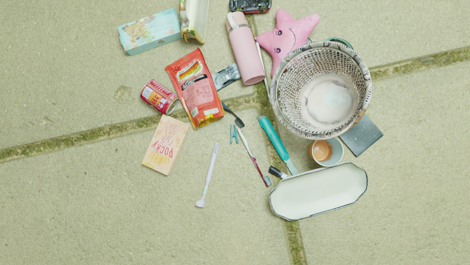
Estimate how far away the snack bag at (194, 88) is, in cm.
94.9
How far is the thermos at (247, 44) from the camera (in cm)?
93.0
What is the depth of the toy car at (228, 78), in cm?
96.2
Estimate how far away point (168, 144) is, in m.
0.95
